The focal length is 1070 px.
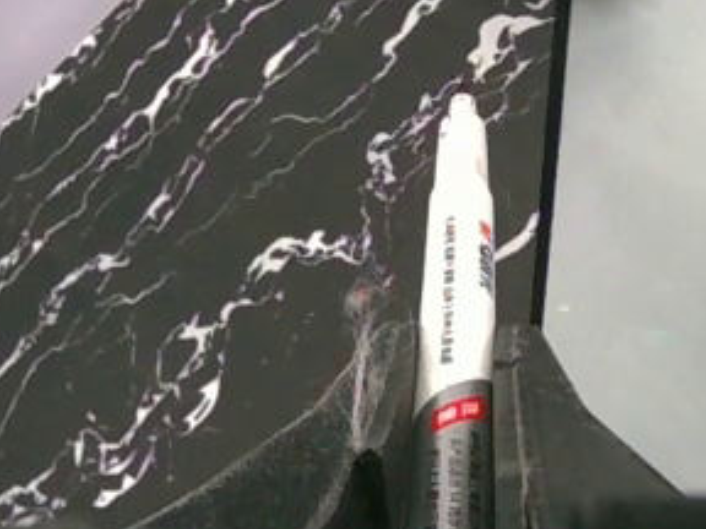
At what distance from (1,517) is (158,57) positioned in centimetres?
26.6

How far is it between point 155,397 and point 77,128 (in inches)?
7.95

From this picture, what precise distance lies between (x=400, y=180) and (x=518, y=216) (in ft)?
0.22

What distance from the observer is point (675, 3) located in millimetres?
271

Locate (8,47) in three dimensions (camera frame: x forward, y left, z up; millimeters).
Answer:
(705, 214, 138)

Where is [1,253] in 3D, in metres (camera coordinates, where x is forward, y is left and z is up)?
(0.623, 0.191, 0.007)

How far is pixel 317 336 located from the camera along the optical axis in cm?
48.2

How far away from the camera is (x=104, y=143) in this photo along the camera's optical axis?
24.50 inches

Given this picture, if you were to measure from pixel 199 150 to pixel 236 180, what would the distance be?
37mm

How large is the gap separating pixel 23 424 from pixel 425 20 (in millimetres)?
282

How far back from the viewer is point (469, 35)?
1.710 feet

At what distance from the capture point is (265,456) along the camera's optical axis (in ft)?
0.32

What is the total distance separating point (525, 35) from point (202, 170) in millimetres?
185

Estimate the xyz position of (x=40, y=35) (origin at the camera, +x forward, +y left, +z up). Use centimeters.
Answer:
(70.2, 19.4, 14.6)

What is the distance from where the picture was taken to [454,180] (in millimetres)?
164

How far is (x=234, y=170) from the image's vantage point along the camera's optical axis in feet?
1.83

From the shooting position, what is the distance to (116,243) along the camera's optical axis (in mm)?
578

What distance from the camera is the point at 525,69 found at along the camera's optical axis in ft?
1.62
